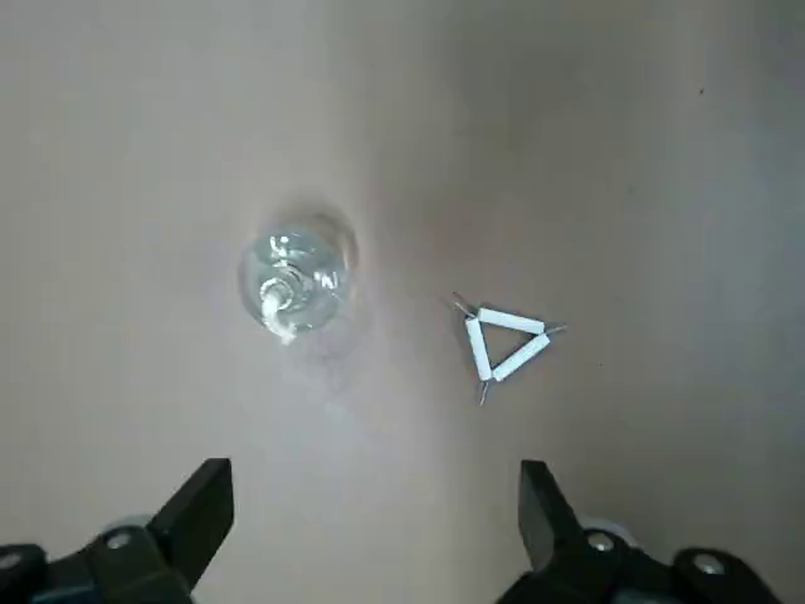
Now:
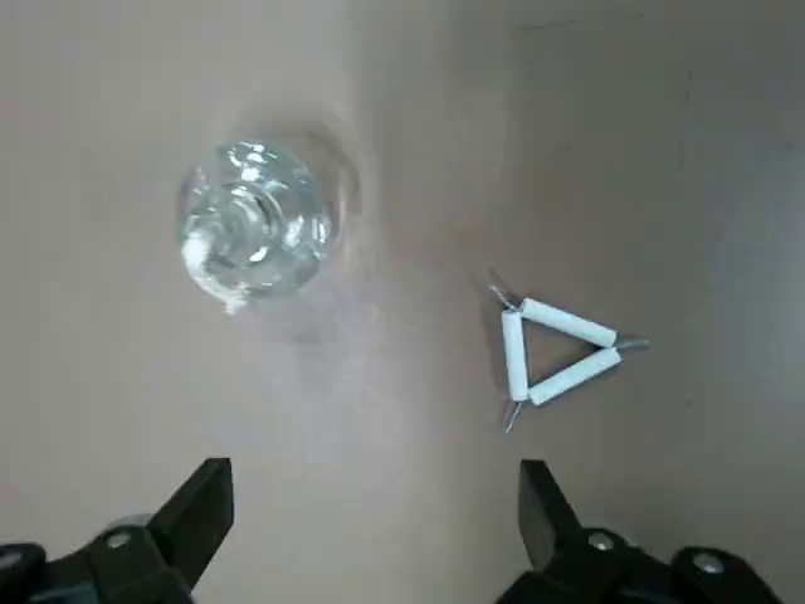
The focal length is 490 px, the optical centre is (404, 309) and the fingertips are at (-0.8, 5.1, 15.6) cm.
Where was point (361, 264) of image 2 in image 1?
[364, 302]
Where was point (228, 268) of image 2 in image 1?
[284, 315]
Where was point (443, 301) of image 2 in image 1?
[424, 319]
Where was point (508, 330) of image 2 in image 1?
[471, 331]
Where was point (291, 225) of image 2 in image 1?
[318, 281]
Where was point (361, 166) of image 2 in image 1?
[358, 233]
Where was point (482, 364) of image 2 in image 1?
[456, 358]
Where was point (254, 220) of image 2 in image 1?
[297, 281]
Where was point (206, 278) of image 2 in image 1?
[273, 323]
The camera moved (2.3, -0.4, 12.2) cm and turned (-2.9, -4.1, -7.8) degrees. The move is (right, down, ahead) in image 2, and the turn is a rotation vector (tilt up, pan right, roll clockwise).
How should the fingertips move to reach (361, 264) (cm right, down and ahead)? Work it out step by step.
Match in image 1: (364, 302)
Lens distortion: small
Corrected for the turn = (364, 302) rotated by (2.9, 4.1, 7.8) degrees = (402, 274)
Disparity in x = 402 - 361 = 41 px
Pixels from centre = 402 - 404 = -2 px
Depth = (focal length · move right - pixels from centre · move ahead) / disparity = (490 · 2.3 - (-2) · 12.2) / 41 = (1127 - (-24.4)) / 41 = 1151.4 / 41 = 28.1 cm
Right of the camera = (x - centre x) · depth / focal length = (361 - 404) · 28.1 / 490 = -2.5 cm
Down from the camera = (y - centre y) · depth / focal length = (264 - 309) · 28.1 / 490 = -2.6 cm
Offset = (right, down, depth) - fingertips = (-2.5, -2.6, 28.1) - (-0.8, 5.1, 15.6) = (-1.7, -7.7, 12.5) cm
Would the fingertips close on that exact spot? no
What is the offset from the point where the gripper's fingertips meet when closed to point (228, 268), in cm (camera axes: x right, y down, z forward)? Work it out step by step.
Match in image 1: (284, 315)
Lens distortion: small
Corrected for the turn = (284, 315) rotated by (2.9, 4.1, 7.8) degrees = (322, 277)
Disparity in x = 322 - 228 = 94 px
Pixels from centre = 322 - 404 = -82 px
Depth = (focal length · move right - pixels from centre · move ahead) / disparity = (490 · 2.3 - (-82) · 12.2) / 94 = (1127 - (-1000.4)) / 94 = 2127.4 / 94 = 22.6 cm
Right of the camera = (x - centre x) · depth / focal length = (228 - 404) · 22.6 / 490 = -8.1 cm
Down from the camera = (y - centre y) · depth / focal length = (268 - 309) · 22.6 / 490 = -1.9 cm
Offset = (right, down, depth) - fingertips = (-8.1, -1.9, 22.6) - (-0.8, 5.1, 15.6) = (-7.3, -7.0, 7.0) cm
Would the fingertips close on that exact spot? no
